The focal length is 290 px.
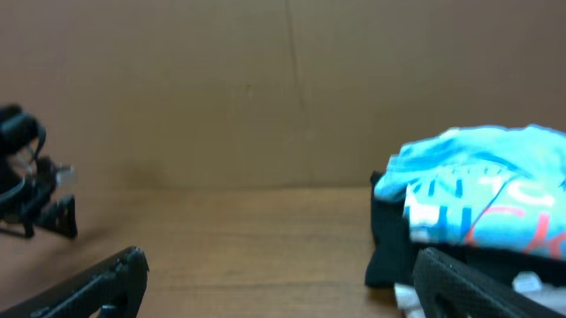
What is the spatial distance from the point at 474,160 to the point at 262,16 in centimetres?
40.2

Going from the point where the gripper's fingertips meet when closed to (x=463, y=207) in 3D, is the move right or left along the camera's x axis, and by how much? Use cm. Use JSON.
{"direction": "right", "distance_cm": 18.3}

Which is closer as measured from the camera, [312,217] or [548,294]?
[548,294]

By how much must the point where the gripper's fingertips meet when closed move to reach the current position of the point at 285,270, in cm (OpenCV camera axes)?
(0.8, 14.6, 36.3)

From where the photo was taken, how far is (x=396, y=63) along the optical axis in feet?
1.647

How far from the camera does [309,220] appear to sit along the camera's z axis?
1.847 ft

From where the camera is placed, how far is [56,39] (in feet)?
2.011

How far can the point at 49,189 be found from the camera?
467 mm

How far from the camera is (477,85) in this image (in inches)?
19.41

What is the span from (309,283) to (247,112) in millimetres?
354

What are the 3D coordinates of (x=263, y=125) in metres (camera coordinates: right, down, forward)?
(-0.035, -0.068, 0.613)

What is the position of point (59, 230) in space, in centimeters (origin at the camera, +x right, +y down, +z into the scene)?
(-36.7, 12.1, 47.3)

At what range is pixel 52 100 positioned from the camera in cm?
70.0

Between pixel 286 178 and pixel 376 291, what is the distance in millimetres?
330

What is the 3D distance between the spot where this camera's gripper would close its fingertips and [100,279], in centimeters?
5.1

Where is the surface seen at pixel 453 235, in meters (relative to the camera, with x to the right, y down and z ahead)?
(0.175, 0.079, 0.289)

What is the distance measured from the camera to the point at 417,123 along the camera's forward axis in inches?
21.50

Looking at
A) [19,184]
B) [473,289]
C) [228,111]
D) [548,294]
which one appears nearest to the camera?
[473,289]

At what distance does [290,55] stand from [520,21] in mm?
363

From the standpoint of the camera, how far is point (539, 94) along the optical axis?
1.576 ft

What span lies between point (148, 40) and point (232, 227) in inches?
16.24

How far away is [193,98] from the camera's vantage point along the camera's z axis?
0.616 metres

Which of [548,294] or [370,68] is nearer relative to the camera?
[548,294]

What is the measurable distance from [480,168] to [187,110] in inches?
21.44

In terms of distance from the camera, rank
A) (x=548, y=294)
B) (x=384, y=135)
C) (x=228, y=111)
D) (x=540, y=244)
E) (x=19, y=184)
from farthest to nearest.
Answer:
1. (x=228, y=111)
2. (x=384, y=135)
3. (x=19, y=184)
4. (x=548, y=294)
5. (x=540, y=244)

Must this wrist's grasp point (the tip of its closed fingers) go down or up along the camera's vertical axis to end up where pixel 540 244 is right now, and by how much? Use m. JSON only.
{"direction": "down", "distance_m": 0.044}

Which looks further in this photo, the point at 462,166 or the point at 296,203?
the point at 296,203
